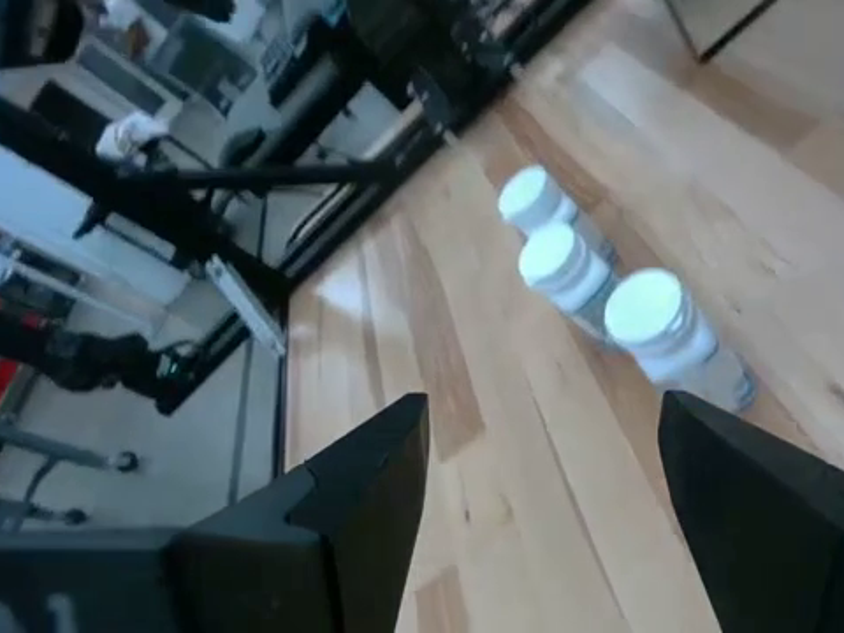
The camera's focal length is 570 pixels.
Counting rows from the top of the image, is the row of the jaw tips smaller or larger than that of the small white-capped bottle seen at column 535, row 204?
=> larger
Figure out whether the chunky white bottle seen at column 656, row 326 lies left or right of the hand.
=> right
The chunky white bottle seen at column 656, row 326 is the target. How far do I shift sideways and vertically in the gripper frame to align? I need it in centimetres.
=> 6.3 cm to the right, then 3.5 cm down
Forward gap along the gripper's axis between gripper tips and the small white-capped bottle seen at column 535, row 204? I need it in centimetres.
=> 27.6 cm
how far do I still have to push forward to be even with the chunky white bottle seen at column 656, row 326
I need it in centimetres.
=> 14.2 cm
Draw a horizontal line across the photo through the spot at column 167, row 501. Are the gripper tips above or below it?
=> above
